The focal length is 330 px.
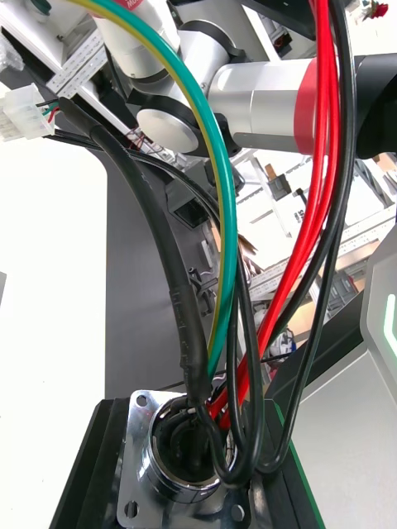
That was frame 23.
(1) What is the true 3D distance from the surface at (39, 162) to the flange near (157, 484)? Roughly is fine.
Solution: 29 inches
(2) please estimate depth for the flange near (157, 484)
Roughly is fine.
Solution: 3 inches
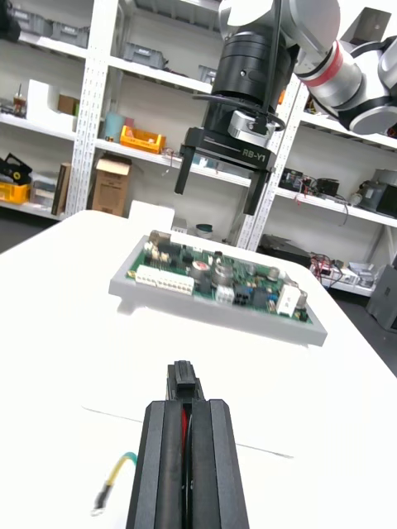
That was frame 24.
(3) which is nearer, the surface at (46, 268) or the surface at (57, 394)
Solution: The surface at (57, 394)
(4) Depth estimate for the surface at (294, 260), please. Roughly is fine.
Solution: 110 inches
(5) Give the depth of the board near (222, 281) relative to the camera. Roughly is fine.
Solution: 12 inches
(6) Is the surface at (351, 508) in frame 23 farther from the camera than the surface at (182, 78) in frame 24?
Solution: No
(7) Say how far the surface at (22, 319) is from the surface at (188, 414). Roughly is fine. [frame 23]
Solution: 19 inches
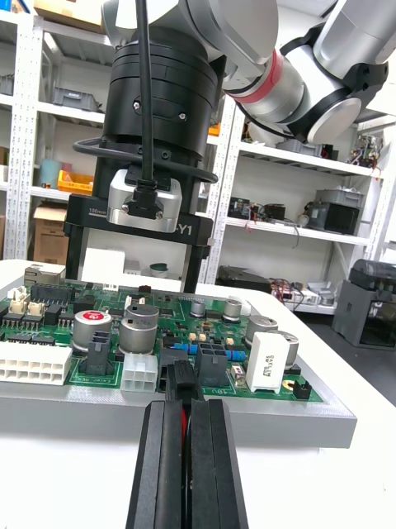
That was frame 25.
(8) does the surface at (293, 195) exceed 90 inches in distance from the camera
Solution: Yes
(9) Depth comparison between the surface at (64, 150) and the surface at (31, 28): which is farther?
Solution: The surface at (64, 150)
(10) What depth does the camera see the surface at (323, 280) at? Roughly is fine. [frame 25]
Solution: 124 inches
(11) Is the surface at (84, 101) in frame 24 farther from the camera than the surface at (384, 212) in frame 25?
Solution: No
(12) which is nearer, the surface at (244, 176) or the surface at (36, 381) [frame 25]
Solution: The surface at (36, 381)
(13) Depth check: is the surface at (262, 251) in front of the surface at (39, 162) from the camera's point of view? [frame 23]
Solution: No
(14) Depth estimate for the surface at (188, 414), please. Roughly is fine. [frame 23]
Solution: 4 inches
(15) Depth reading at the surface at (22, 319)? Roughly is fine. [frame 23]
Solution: 20 inches
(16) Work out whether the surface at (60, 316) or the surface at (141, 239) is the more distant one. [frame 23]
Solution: The surface at (141, 239)
